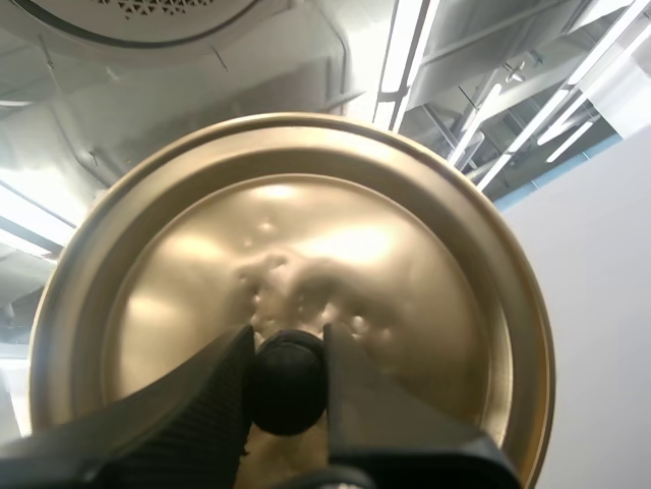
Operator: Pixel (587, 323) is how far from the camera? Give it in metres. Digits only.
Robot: 0.45
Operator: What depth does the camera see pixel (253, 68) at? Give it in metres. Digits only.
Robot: 2.18
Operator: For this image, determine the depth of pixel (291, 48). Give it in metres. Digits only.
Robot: 2.21
